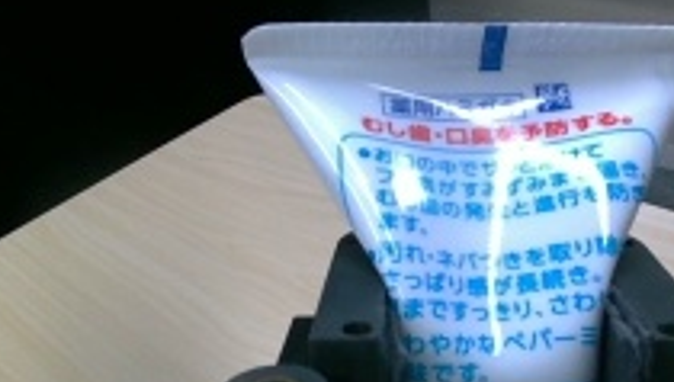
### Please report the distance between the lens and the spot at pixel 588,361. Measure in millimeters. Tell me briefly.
82 mm or so.

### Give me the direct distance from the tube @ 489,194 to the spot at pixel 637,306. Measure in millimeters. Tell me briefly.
I'd say 22 mm.

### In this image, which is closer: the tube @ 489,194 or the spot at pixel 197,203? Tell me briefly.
Pretty sure it's the tube @ 489,194.

